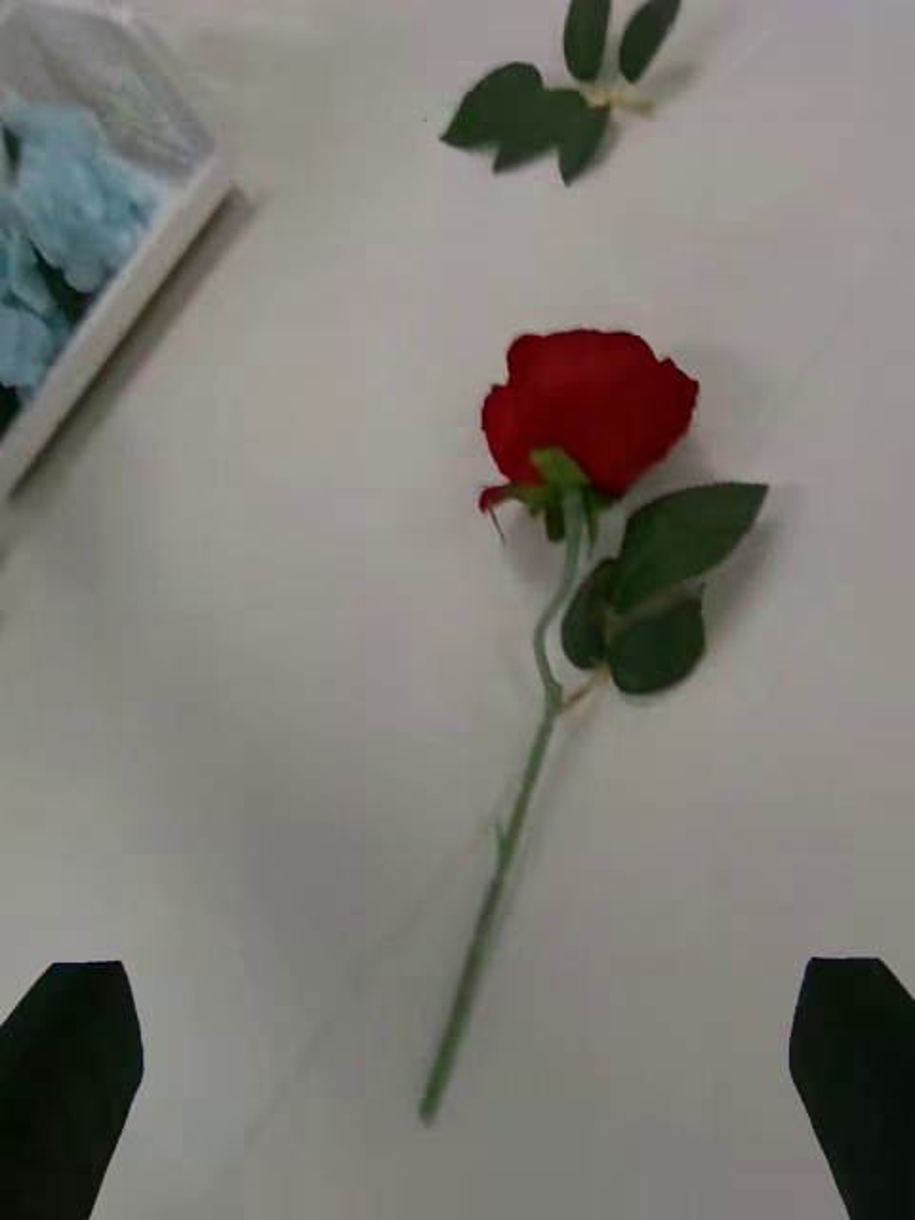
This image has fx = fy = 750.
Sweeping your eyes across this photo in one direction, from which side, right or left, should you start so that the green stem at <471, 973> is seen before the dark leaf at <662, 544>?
Left

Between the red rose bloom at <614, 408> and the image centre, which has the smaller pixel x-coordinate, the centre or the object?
The centre

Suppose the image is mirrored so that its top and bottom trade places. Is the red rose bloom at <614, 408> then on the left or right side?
Right

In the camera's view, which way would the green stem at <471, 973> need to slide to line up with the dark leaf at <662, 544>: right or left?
Right

